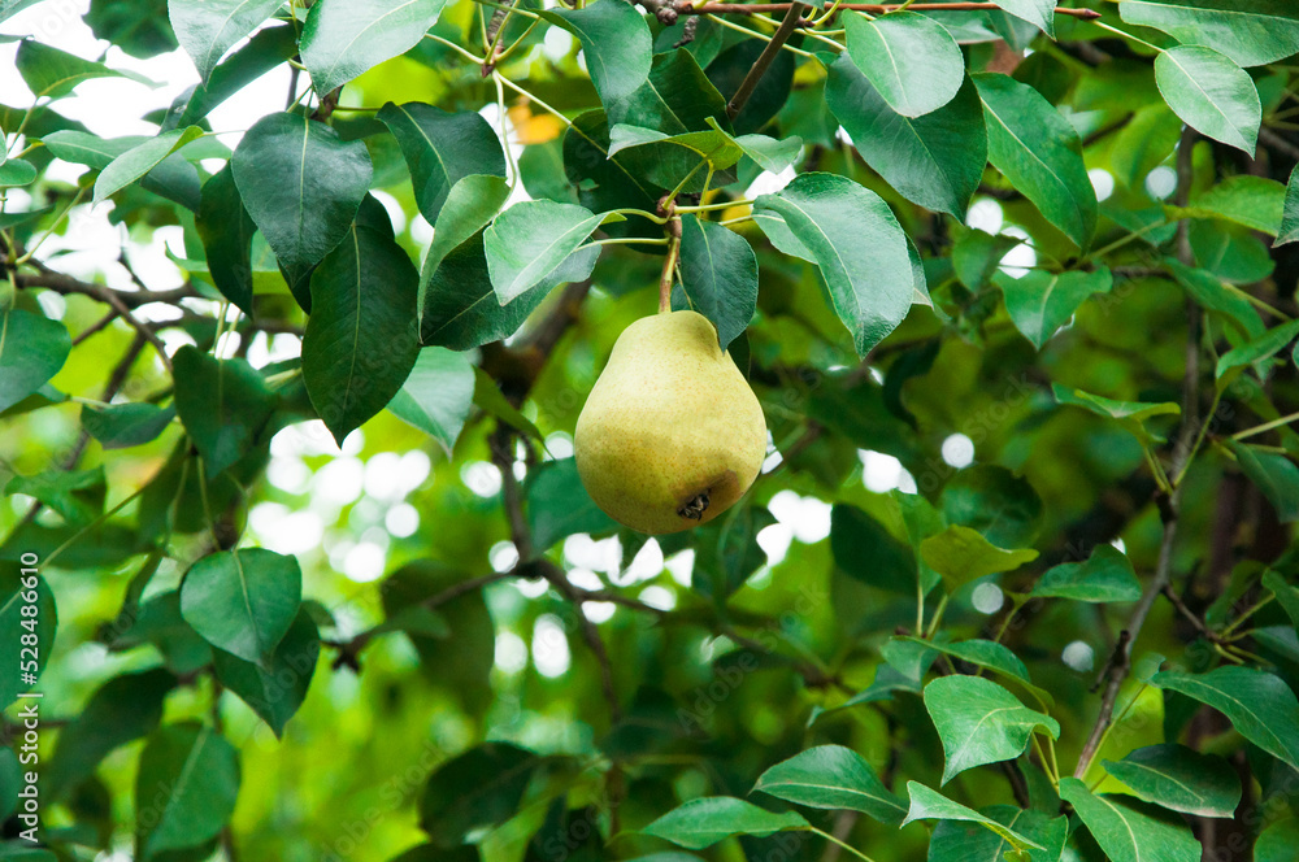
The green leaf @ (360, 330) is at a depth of 56.4 cm.
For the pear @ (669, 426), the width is 6.9 cm.
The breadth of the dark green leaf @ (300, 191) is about 4.7 cm.
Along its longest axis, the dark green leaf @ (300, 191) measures 7.2 cm.
